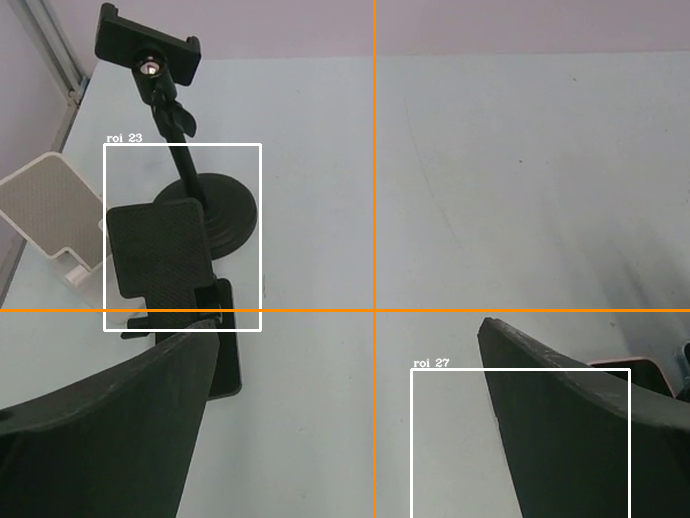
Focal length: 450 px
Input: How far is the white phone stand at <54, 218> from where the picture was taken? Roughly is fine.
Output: 374 mm
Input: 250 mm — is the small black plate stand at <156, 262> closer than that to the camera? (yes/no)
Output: no
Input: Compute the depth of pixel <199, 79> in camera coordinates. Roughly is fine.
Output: 629 mm
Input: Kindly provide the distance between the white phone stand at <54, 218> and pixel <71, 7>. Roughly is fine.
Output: 375 mm
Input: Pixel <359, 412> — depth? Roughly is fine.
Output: 374 mm
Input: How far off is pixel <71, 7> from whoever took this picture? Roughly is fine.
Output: 586 mm
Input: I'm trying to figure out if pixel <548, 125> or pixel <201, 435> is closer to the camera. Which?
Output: pixel <201, 435>
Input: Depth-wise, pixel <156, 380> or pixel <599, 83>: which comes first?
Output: pixel <156, 380>
